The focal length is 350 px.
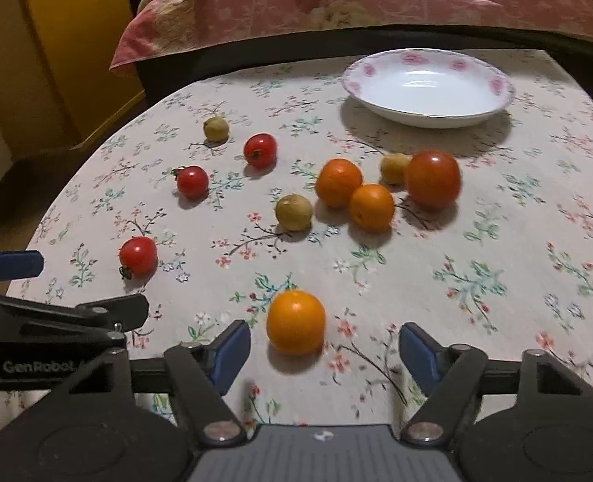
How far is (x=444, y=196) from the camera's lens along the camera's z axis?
21.9cm

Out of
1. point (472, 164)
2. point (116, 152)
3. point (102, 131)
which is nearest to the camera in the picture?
point (472, 164)

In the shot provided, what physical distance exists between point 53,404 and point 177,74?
0.569 metres

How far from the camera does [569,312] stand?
0.163 meters

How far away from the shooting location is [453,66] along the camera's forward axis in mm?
356

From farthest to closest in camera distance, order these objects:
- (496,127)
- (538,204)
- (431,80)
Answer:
(431,80) → (496,127) → (538,204)

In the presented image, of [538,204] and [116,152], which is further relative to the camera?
[116,152]

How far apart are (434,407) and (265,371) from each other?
136 mm

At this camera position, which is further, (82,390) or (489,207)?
(489,207)

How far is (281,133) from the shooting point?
1.129 ft

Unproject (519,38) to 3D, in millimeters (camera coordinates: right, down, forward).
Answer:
(297, -281, 341)

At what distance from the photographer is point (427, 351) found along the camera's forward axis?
104mm

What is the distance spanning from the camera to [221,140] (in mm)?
355

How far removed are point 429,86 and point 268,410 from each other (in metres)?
0.368

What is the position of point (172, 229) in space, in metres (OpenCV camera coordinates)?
(-0.103, -0.010, 0.276)

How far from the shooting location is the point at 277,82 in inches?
17.25

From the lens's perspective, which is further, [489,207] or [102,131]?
[102,131]

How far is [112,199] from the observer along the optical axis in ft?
1.059

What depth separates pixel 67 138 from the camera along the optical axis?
75.7 centimetres

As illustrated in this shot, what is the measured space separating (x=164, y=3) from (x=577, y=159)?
60.0 centimetres

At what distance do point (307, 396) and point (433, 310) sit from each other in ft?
0.287

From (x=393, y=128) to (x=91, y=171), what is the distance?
35.5 cm

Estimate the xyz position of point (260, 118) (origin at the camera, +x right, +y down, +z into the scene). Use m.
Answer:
(-0.042, -0.138, 0.376)
